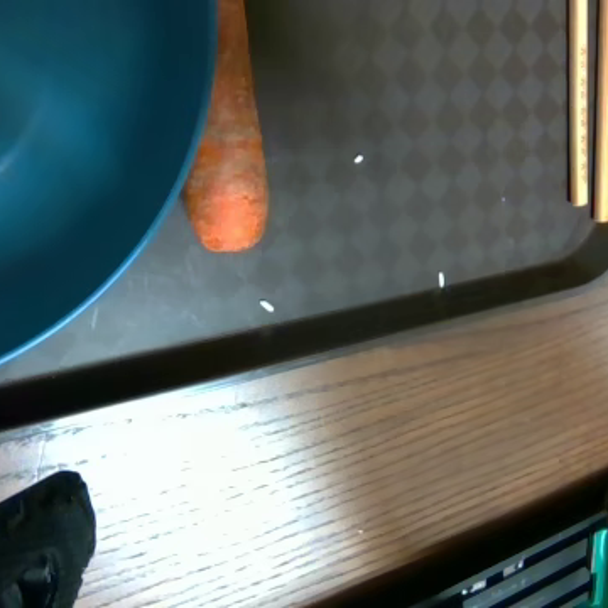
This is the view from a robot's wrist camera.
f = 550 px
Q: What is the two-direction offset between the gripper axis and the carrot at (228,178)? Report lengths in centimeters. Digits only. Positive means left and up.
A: (3.7, 3.2)
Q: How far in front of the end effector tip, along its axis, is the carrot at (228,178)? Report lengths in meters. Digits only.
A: 0.105
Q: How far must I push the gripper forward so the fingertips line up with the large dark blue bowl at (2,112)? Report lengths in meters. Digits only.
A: 0.107
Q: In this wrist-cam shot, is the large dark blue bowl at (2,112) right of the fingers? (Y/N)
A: N
